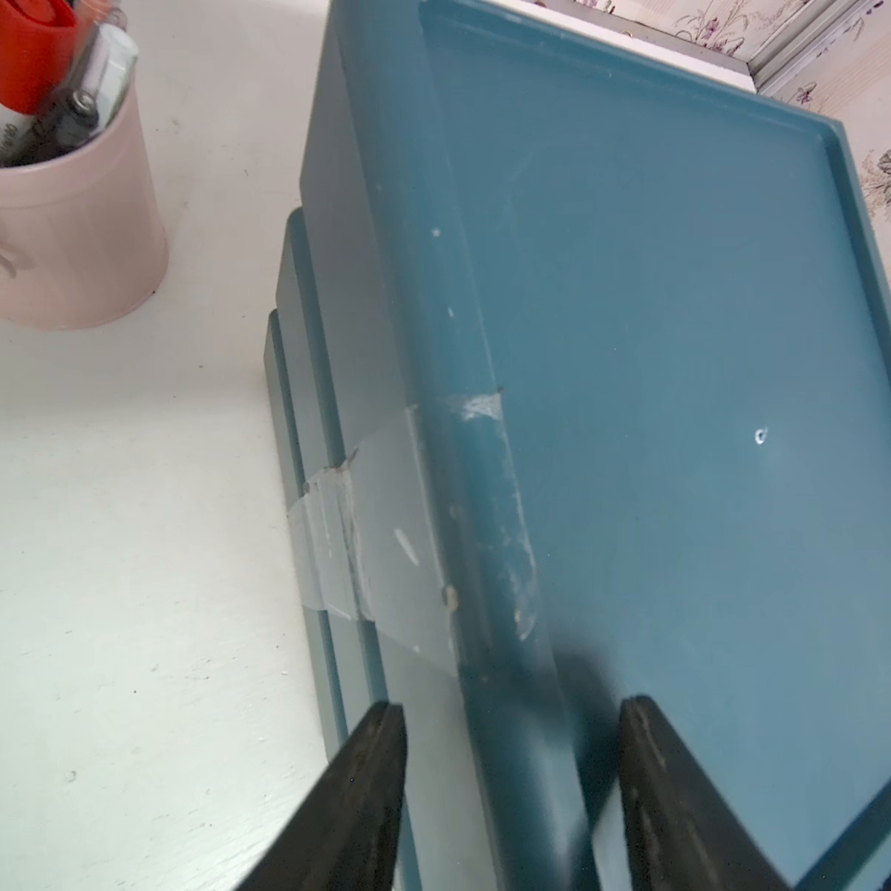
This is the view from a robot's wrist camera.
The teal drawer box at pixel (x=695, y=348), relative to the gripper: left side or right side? right
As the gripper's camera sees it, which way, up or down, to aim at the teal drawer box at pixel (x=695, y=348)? up
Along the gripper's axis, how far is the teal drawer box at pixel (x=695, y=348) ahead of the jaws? around 7.0 cm
